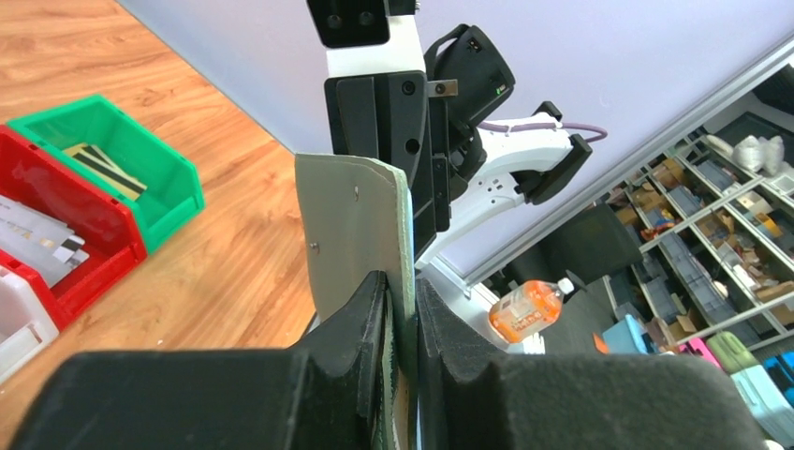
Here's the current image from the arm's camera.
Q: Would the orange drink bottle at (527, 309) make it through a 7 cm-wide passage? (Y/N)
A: N
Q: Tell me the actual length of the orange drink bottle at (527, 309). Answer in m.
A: approx. 0.204 m
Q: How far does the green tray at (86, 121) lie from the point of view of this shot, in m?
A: approx. 0.496 m
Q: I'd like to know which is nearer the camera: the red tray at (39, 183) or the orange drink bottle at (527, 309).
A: the red tray
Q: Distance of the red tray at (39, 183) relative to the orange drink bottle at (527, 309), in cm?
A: approx. 84.6 cm
